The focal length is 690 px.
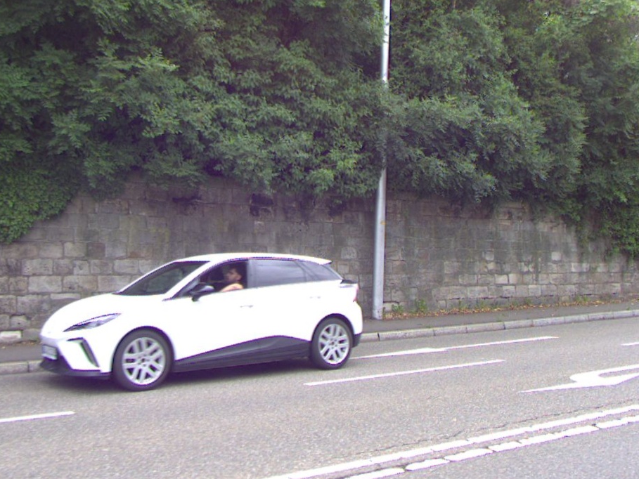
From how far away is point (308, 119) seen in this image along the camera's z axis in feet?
41.3

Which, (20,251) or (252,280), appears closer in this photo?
(252,280)

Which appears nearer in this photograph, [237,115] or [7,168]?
[7,168]

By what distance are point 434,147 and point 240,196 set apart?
482 centimetres

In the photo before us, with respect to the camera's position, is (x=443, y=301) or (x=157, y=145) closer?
(x=157, y=145)

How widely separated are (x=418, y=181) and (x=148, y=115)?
6777mm

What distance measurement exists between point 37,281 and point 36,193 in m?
1.34

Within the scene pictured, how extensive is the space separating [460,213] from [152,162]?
8245 mm

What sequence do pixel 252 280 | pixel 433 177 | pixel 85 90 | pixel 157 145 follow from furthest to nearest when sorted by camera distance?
pixel 433 177, pixel 157 145, pixel 85 90, pixel 252 280

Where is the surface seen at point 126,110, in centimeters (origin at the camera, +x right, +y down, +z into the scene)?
(-302, -193, 1050)

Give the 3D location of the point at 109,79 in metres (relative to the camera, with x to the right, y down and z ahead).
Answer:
(-3.07, -2.26, 9.80)

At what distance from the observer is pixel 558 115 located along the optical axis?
17.2m

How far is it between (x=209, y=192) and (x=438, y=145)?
203 inches

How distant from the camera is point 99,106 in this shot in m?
10.0

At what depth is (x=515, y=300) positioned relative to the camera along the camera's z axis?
17168 mm

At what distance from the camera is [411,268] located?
1540 centimetres

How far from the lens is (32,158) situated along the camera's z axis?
1030 centimetres

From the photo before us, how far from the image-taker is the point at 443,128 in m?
14.8

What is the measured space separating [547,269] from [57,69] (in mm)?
13519

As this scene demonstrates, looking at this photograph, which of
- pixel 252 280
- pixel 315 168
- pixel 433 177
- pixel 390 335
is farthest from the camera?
pixel 433 177

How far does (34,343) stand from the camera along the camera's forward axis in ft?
30.7

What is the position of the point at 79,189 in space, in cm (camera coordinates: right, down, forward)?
(-394, -79, 1098)

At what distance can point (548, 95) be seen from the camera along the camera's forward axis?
1688cm
